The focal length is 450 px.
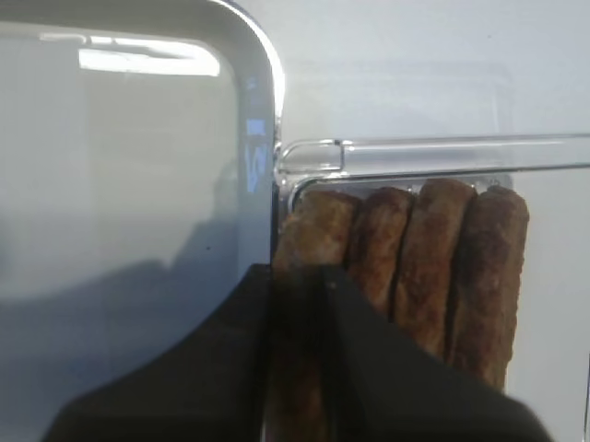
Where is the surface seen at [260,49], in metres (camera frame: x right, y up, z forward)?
(-0.014, 0.059, 0.168)

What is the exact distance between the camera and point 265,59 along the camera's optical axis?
0.557 ft

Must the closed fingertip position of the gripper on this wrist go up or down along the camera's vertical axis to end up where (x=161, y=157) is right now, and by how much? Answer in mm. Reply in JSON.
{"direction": "up", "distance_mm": 44}

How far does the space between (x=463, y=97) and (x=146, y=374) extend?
0.616 feet

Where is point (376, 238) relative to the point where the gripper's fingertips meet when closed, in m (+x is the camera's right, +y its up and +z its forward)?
(0.024, 0.016, 0.011)

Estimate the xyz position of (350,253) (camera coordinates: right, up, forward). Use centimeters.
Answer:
(1.6, -1.4, 13.3)

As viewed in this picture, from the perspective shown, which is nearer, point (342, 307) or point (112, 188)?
point (342, 307)

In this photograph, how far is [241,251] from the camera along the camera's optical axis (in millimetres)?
185

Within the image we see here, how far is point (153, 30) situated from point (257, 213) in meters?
0.077

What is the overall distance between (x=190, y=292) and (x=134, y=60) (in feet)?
0.297

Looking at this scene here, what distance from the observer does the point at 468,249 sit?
14.6 centimetres

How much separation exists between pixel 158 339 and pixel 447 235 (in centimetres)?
11.7

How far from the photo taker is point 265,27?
17.7 cm

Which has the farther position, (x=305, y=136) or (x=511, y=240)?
(x=305, y=136)

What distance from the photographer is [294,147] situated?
18.7 cm

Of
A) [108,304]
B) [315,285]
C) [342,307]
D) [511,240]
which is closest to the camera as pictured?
[342,307]

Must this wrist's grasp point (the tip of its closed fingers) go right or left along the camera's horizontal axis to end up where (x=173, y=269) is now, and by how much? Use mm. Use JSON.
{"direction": "left", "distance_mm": 48}

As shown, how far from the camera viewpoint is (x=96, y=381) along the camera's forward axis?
0.174 meters

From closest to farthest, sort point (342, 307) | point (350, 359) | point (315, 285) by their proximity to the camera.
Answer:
point (350, 359) < point (342, 307) < point (315, 285)

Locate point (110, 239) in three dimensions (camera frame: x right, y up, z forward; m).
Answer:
(-0.070, -0.012, 0.169)

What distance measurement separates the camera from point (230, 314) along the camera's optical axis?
0.292ft

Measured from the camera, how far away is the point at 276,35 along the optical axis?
17.9cm

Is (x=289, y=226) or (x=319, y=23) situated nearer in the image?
(x=289, y=226)

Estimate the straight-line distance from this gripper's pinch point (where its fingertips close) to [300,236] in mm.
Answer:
17

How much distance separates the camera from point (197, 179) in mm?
176

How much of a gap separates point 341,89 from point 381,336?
131 millimetres
